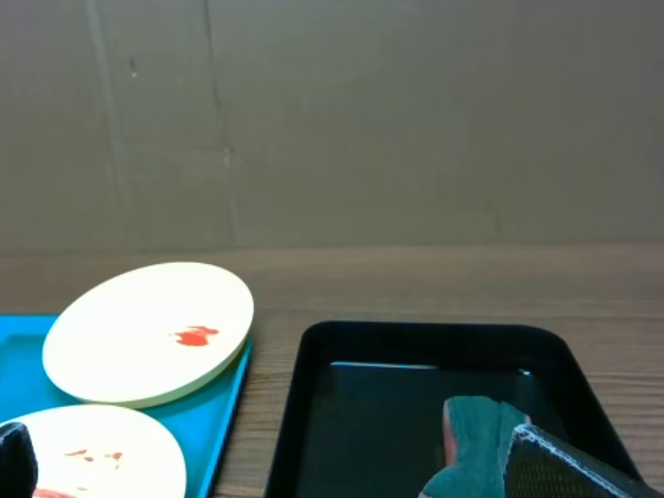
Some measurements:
Would the left arm have the shorter reach to the tray @ (14, 392), if arms stood at the photo's left and right edges? yes
Starting from the centre of the picture, which direction leads away from the white plate @ (145, 339), left or right? right
